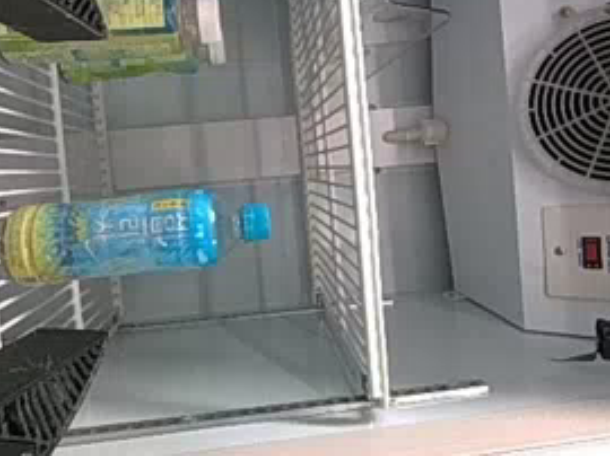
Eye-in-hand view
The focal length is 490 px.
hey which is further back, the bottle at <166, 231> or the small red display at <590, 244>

The small red display.

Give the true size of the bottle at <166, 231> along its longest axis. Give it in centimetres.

Around 20.7cm.

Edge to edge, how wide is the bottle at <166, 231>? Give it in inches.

Around 2.3in.

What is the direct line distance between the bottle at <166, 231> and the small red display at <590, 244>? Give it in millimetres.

Around 415mm.

